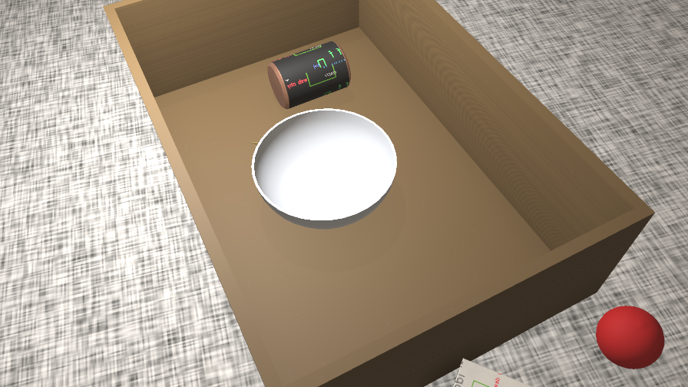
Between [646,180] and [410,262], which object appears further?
[646,180]

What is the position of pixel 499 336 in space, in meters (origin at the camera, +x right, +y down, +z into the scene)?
(0.170, 0.156, 0.618)

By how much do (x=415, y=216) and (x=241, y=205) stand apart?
0.236 m

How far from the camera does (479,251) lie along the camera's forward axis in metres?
0.720

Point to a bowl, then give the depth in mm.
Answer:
(324,167), 802 mm

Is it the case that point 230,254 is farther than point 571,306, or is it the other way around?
point 230,254

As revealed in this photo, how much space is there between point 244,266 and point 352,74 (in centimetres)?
38.2

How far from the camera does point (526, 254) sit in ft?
2.348

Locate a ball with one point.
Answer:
(630, 337)

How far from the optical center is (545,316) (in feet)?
2.138

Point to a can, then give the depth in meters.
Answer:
(309, 74), 0.833 meters

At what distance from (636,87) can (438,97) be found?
1.082 feet

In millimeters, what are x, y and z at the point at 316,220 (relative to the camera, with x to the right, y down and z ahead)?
(-32, 32, 672)

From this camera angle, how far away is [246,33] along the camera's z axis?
897 millimetres

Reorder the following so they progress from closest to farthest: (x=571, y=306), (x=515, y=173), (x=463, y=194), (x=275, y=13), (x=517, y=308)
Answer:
(x=517, y=308) < (x=571, y=306) < (x=515, y=173) < (x=463, y=194) < (x=275, y=13)

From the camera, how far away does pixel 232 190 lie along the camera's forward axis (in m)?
0.788

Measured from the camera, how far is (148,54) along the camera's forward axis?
0.843 meters

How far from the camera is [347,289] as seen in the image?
692 millimetres

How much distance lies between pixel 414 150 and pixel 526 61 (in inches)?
10.93

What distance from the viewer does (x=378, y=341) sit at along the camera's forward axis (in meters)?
0.478
